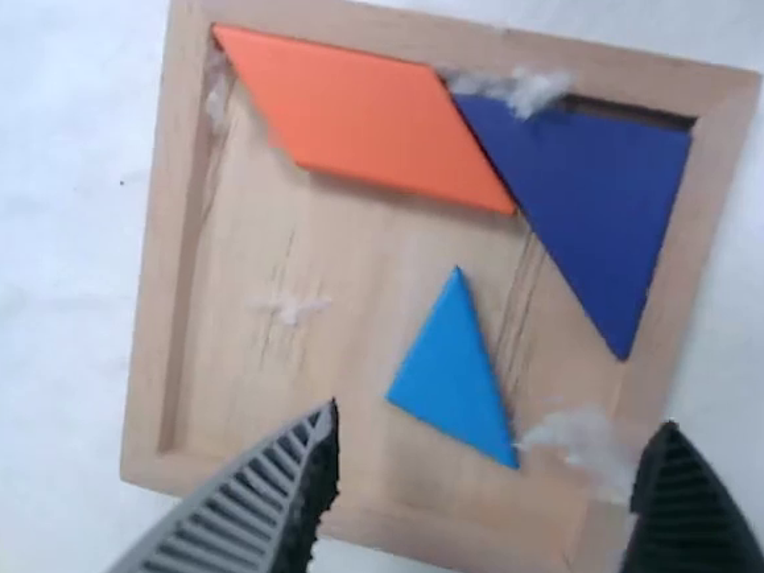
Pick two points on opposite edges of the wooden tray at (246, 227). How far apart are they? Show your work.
True span ≈ 12.0 cm
Edge pixels: (145, 243), (679, 338)
Span in pixels = sqrt((679 - 145)^2 + (338 - 243)^2) = 542 px
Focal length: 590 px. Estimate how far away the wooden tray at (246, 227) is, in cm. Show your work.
Depth = focal length * true span / span in pixels = 590 * 12.0 / 542 = 13.1 cm
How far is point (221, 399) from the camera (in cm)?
15.0
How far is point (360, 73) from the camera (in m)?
0.125
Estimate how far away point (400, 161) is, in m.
0.127
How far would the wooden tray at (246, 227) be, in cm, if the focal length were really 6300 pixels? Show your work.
Depth = focal length * true span / span in pixels = 6300 * 12.0 / 542 = 139.5 cm
